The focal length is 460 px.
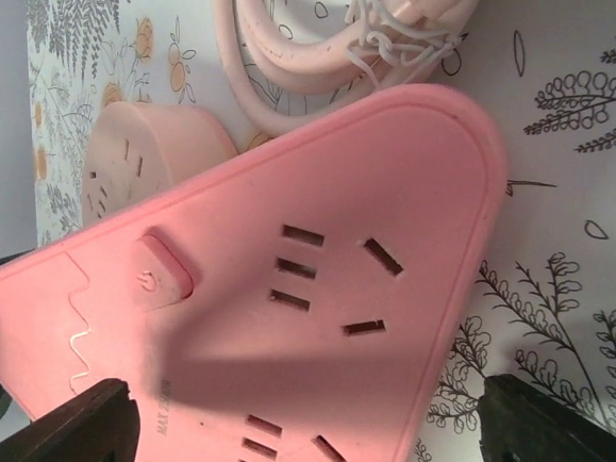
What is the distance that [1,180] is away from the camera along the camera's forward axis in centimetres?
43.1

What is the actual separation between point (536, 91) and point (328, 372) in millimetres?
66

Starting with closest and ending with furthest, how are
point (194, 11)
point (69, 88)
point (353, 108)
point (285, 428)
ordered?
point (353, 108) < point (285, 428) < point (194, 11) < point (69, 88)

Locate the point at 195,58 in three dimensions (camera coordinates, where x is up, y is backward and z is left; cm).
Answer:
(6.7, -17.8, 4.4)

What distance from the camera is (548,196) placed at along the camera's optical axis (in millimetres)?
86

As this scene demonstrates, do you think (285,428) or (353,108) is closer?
(353,108)

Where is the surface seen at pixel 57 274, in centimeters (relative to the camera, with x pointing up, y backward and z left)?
(-1.0, -10.4, 5.8)

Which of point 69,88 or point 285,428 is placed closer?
point 285,428

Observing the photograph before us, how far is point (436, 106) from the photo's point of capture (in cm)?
6.6

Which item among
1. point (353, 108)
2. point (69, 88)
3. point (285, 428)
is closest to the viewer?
point (353, 108)

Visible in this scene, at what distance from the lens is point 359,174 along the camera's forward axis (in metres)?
0.07

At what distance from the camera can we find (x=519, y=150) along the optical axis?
0.09 m

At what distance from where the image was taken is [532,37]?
3.38 inches

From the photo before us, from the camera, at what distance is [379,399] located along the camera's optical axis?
3.34 inches

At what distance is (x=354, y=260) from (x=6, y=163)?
466 millimetres

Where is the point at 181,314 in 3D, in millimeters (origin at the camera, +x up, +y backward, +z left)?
(-18, -95, 27)

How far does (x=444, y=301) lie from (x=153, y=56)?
0.602ft

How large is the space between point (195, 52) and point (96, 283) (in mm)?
112

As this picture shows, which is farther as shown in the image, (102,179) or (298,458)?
(102,179)

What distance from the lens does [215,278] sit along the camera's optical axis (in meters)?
0.09

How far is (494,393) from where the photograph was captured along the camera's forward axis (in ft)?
0.27

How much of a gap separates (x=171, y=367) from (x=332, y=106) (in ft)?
0.25
